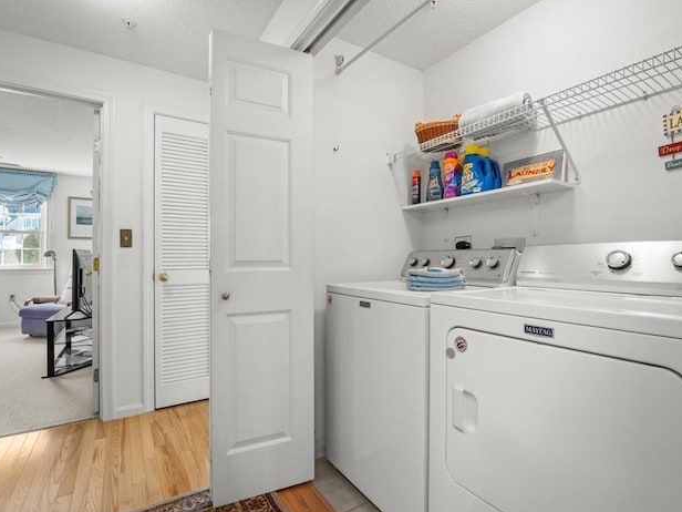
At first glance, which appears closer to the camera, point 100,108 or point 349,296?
point 349,296

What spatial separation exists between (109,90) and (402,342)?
8.10ft

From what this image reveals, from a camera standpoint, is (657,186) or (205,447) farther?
(205,447)

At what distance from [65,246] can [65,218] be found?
0.45 metres

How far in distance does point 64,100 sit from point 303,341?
2193mm

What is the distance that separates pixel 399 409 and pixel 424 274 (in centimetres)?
52

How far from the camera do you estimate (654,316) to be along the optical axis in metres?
0.76

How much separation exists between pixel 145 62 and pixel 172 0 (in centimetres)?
77

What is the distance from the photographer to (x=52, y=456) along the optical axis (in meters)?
1.95

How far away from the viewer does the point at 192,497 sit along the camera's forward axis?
1.61 meters

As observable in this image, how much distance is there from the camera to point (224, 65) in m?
1.55

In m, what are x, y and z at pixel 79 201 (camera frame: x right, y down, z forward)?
(-4.30, -0.90, 6.04)

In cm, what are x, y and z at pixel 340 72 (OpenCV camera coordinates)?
(0, -101, 203)

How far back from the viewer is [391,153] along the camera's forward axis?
2.22 metres

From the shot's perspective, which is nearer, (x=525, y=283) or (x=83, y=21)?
(x=525, y=283)

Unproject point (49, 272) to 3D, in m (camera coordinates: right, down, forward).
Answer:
(-4.61, 0.25, 5.82)

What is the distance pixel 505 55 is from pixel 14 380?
4.38 meters

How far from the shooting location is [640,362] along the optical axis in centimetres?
78

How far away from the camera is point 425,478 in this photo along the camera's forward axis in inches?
50.6

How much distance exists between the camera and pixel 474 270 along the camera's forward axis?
5.64 feet

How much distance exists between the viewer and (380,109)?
2.19 meters

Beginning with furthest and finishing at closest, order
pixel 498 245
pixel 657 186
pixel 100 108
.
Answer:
pixel 100 108, pixel 498 245, pixel 657 186

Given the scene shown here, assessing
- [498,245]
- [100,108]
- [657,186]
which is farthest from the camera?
[100,108]
